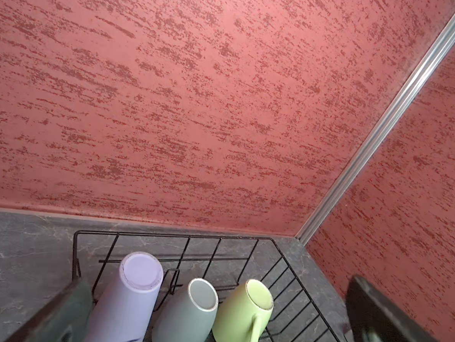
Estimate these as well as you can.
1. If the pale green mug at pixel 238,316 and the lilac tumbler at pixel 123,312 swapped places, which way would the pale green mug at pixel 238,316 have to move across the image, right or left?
left
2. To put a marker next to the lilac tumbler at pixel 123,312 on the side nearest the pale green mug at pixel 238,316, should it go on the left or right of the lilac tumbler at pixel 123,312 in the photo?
right
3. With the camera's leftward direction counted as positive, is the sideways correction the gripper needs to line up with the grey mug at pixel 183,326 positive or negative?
positive
